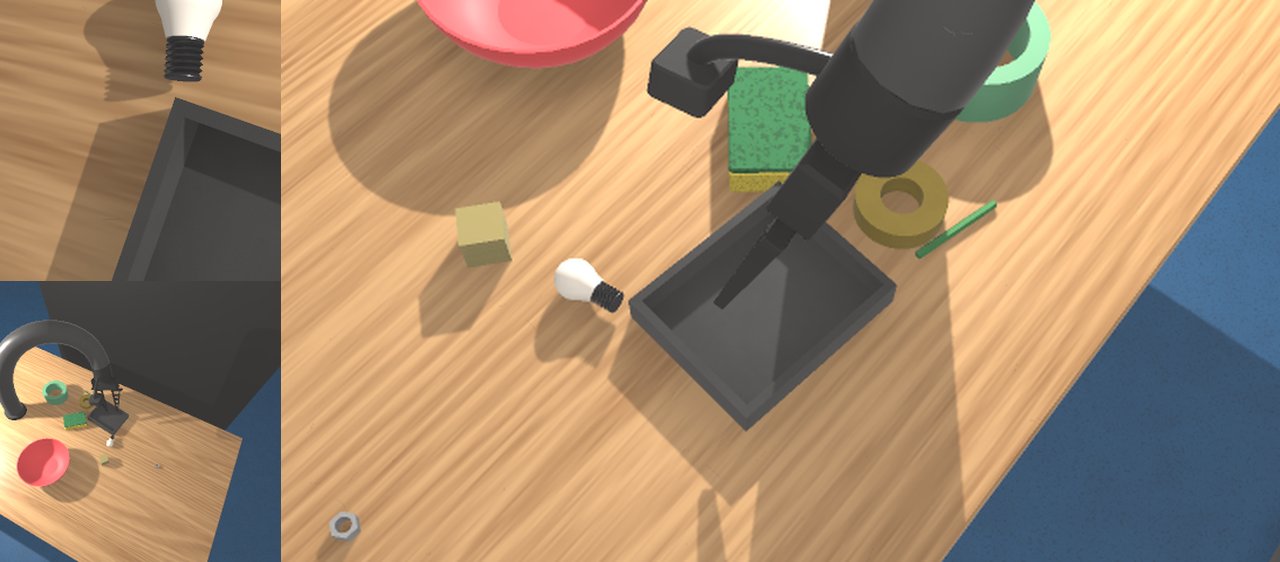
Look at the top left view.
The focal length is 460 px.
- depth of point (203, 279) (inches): 7.9
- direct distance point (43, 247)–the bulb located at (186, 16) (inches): 5.3
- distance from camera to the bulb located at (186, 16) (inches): 7.2
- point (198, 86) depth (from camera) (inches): 8.2
